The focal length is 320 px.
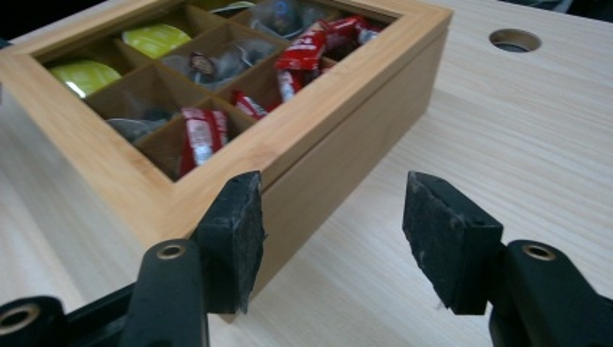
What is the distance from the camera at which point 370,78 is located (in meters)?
0.17

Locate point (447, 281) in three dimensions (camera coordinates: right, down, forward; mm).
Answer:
(34, 26, 75)

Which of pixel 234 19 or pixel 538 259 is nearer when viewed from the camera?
pixel 538 259

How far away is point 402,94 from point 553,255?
0.17 meters

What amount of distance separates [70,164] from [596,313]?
0.34 m

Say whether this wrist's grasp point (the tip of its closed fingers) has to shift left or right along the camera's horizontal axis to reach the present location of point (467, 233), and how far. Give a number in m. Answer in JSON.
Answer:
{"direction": "right", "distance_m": 0.026}

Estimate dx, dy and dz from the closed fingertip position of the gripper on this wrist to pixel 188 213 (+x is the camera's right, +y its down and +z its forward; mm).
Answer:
(-55, 9, 10)

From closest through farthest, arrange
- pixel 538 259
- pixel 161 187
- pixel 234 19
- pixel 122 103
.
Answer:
pixel 538 259 < pixel 161 187 < pixel 122 103 < pixel 234 19

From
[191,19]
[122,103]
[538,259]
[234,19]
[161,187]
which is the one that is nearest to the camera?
[538,259]

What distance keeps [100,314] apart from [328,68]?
18.0 centimetres

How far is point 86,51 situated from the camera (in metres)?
0.25

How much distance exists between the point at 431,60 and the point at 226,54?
0.15m

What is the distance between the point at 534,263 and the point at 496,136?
0.22m

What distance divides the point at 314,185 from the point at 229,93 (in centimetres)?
8.2

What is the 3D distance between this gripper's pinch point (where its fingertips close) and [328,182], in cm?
7.6

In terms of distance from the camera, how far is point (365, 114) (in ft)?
0.59

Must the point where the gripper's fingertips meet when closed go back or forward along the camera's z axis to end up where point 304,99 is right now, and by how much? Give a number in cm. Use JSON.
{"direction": "forward", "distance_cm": 5.0}

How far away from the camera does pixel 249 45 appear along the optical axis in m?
0.23

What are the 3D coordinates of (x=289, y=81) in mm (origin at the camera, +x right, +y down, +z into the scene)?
(-10, -56, 192)

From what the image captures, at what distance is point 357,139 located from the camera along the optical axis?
19.0cm

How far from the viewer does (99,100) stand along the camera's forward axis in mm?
207

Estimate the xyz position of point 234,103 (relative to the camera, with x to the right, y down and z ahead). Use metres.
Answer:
(-0.045, -0.044, 0.200)

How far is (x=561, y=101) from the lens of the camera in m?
0.27

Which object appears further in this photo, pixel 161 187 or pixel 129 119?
pixel 129 119

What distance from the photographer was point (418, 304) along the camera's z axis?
0.18 m

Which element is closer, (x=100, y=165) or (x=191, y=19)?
(x=100, y=165)

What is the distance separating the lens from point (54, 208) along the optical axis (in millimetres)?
243
